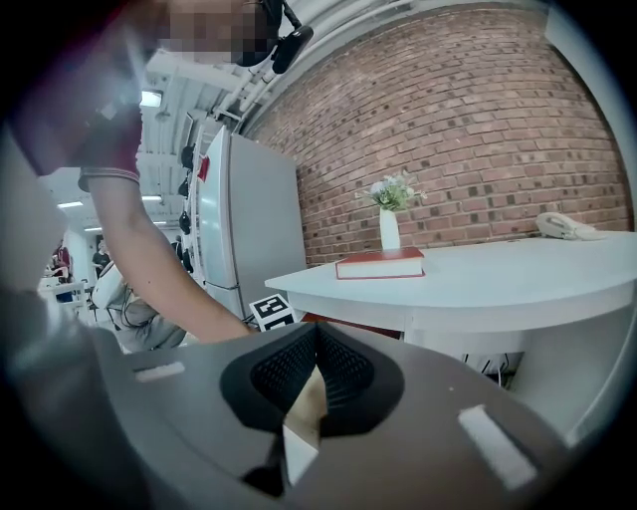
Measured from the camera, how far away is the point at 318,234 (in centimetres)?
103.6

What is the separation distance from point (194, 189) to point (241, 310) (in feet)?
3.228

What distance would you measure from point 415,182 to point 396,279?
62.9 cm

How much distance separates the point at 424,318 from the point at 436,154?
0.758 meters

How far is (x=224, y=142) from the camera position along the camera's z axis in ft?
1.950

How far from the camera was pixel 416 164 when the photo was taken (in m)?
0.601

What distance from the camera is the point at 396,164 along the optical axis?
0.663 metres

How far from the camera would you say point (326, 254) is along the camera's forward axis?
1.003 m

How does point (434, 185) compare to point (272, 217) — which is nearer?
point (434, 185)

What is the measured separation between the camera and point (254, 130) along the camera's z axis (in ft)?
5.066

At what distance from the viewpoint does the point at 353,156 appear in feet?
2.637

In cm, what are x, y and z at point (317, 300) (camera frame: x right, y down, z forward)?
(-0.5, 11.5, 34.5)

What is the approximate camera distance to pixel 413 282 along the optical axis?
21.1 cm

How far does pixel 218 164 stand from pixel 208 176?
16.5 cm

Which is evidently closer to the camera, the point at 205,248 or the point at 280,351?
the point at 280,351

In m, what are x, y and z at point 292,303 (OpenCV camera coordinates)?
(-0.076, 0.145, 0.408)

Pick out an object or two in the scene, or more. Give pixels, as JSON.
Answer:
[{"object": "brick wall", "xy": [478, 120]}]

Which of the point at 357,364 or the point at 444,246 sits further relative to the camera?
the point at 444,246
